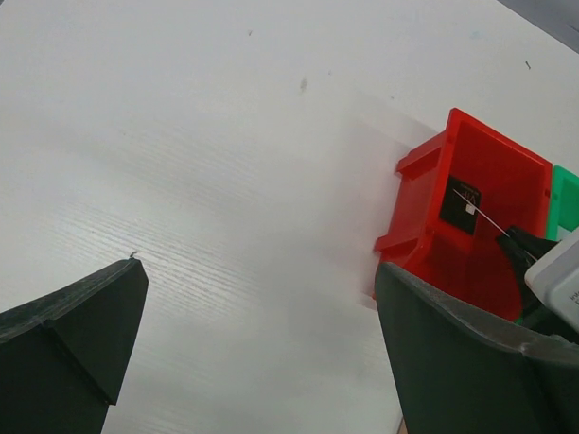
* **range to the spot at (x=325, y=390):** 35 cm
* **camera-to-spot at (x=238, y=391) distance:** 33 cm
* **the spot at (x=454, y=126) range from camera:** 37 cm
* **the spot at (x=512, y=411) depth:** 6 cm
* **the spot at (x=245, y=390) range from camera:** 33 cm
* **more remote of the spot at (x=466, y=251) and the spot at (x=274, y=320):** The spot at (x=466, y=251)
